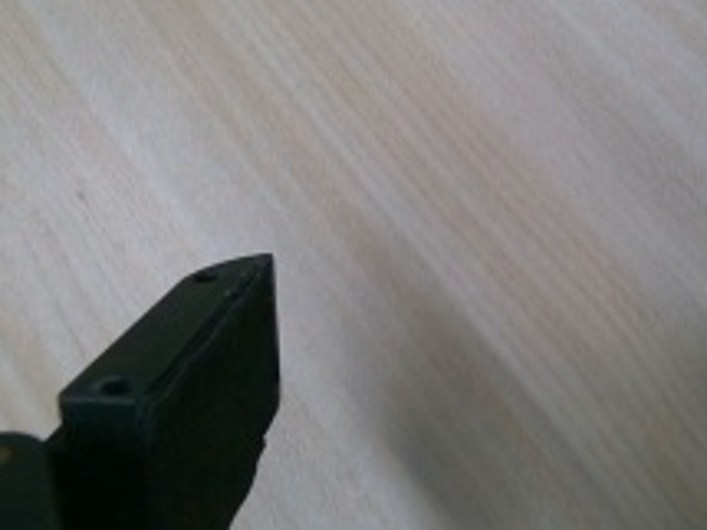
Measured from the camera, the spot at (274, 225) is 13.6 cm away.
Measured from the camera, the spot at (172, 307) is 8.5 cm away.
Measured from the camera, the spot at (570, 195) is 12.2 cm away.
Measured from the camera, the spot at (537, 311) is 12.1 cm away.
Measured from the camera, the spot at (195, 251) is 13.9 cm away.
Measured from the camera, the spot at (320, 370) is 13.0 cm away.
